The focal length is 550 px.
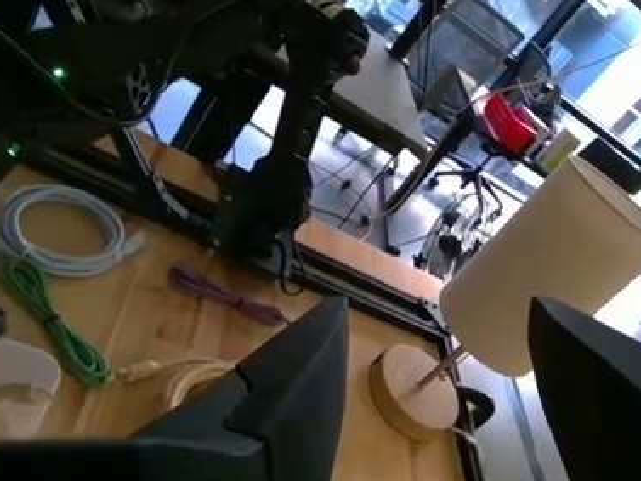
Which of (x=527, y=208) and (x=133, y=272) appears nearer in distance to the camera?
(x=527, y=208)

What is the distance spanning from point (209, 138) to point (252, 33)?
69.1 centimetres

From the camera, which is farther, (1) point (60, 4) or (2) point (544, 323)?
(1) point (60, 4)

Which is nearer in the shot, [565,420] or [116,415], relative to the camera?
[565,420]

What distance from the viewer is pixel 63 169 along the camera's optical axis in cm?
74.5

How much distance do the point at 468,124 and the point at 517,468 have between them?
63.63 inches

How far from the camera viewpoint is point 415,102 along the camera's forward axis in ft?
4.633

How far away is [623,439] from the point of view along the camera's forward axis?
0.067 meters

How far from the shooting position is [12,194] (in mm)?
673

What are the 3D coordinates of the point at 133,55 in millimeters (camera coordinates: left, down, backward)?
(133, -134, -413)

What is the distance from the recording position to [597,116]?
402.4cm

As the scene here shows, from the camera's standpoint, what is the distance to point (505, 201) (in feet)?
11.903

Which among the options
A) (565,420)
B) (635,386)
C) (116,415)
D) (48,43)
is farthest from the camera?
(116,415)

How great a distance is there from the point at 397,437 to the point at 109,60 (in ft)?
1.900

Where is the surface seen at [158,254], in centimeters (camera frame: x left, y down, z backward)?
(20.5, 1.7, -74.9)

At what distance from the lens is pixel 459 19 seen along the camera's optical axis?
3388 millimetres

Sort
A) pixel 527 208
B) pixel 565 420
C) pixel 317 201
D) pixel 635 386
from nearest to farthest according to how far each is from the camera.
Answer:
pixel 635 386 → pixel 565 420 → pixel 527 208 → pixel 317 201

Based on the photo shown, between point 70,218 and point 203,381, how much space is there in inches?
10.27

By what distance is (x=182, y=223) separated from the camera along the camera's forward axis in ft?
2.600

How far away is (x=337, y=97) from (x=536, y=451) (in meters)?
2.036

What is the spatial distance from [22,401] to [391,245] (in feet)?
7.862

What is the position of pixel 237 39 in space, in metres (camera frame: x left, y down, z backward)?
(0.069, -0.170, -0.473)

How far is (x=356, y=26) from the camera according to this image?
21.09 inches
